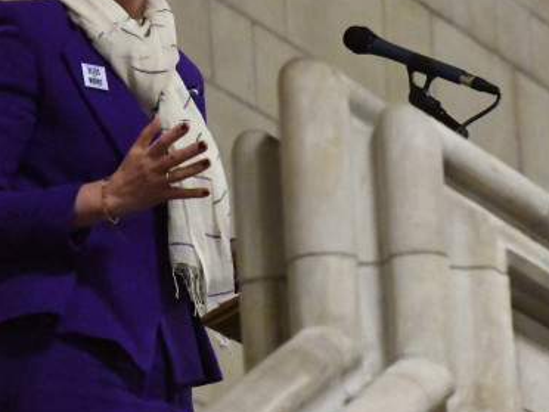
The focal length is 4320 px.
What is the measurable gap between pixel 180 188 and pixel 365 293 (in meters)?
0.41

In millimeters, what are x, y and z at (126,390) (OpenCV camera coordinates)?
(-209, 260, 6090)

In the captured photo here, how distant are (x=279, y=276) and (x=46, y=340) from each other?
18.0 inches

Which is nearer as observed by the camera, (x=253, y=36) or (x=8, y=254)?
(x=8, y=254)

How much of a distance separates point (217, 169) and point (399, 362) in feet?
1.86

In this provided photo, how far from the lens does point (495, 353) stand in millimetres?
6444

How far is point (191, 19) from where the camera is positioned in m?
11.0

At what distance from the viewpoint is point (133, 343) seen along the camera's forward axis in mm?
6086

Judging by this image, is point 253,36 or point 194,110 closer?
point 194,110

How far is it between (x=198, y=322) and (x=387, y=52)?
1.49 metres

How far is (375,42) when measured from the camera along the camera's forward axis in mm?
7904

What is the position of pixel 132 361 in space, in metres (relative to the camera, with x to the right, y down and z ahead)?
(-0.20, 0.22, 6.09)

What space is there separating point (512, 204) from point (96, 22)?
2.39 ft

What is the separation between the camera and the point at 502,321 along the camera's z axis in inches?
256

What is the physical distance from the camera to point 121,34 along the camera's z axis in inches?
252

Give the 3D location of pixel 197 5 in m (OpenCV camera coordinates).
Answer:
(-0.20, -0.51, 11.05)

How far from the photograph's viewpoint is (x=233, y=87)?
1122cm

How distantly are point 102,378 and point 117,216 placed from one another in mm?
236

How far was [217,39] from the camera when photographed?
36.7 ft

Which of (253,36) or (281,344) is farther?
(253,36)

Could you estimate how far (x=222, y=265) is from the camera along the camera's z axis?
6423 millimetres
